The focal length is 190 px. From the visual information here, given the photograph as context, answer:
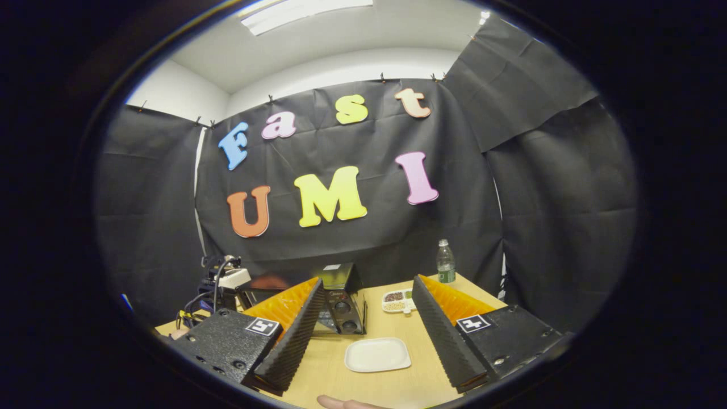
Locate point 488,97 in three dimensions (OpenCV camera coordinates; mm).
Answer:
(669, -677, 628)

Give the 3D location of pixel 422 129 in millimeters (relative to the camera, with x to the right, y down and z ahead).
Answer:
(329, -514, 933)

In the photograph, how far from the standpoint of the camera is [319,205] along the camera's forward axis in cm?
91.2

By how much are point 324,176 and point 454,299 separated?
3.017ft

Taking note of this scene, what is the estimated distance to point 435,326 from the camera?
3.19 inches

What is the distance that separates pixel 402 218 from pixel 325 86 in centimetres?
118.4

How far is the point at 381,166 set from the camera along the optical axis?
0.928 meters

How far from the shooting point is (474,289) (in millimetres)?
492

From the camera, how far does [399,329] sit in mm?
392

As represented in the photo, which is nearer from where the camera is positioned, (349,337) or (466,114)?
(349,337)

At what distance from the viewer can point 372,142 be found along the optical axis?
947mm

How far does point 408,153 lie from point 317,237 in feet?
2.268

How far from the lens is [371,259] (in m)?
0.865

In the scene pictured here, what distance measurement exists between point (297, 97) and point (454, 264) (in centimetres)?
139.1

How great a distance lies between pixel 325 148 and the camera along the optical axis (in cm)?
95.1

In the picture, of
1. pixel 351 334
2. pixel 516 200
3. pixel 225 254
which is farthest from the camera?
pixel 225 254

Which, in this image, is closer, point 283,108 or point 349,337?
point 349,337

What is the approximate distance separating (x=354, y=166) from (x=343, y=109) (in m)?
0.454

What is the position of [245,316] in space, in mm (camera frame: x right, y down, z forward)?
(-65, 66, 64)

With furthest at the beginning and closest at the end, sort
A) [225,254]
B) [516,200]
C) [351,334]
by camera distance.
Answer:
[225,254] > [516,200] > [351,334]

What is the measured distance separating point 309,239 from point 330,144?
0.598 meters

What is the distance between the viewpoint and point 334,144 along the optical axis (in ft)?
3.119
